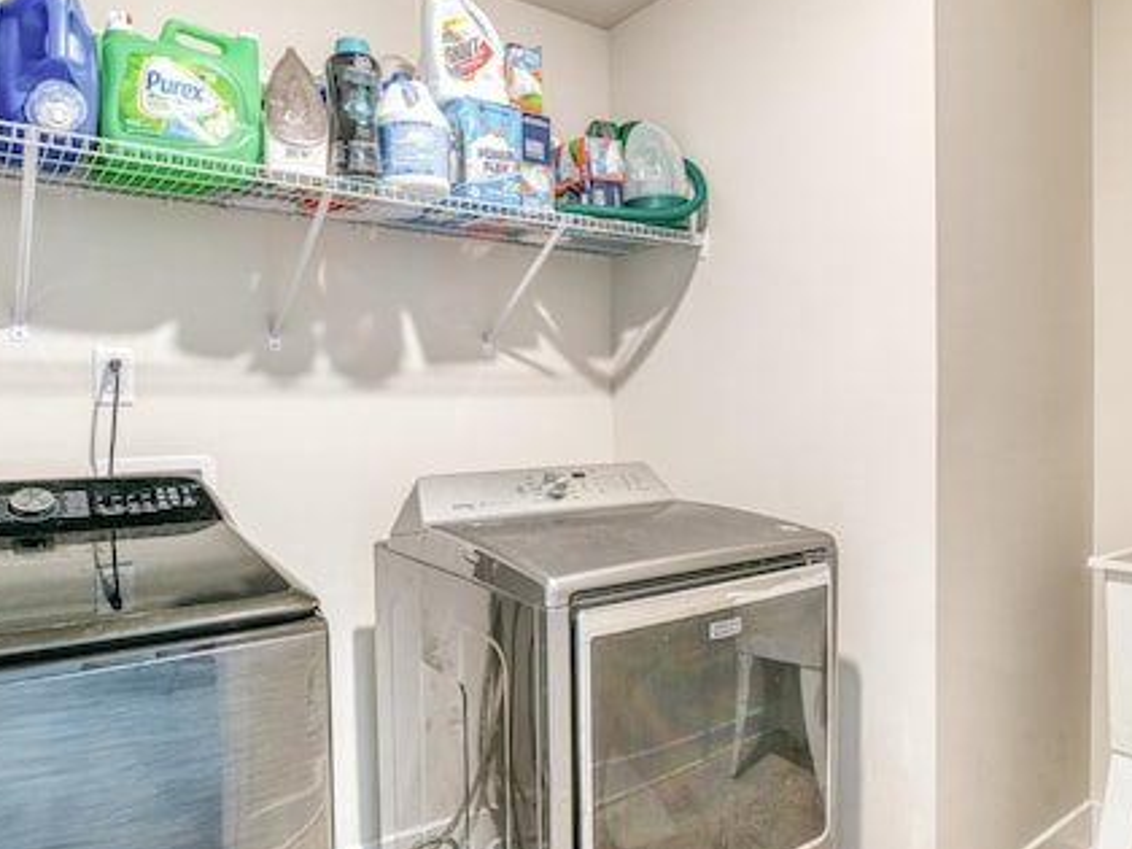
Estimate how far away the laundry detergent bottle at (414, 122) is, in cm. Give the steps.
Endpoints: (401, 62), (406, 191)
Real span ≈ 25.7 cm
Span in pixels = √((406 - 401)² + (191 - 62)²) = 129 px
Focal length ≈ 840 px
Distance from the camera = focal length × real span / span in pixels = 840 × 25.7 / 129 = 167.3 cm
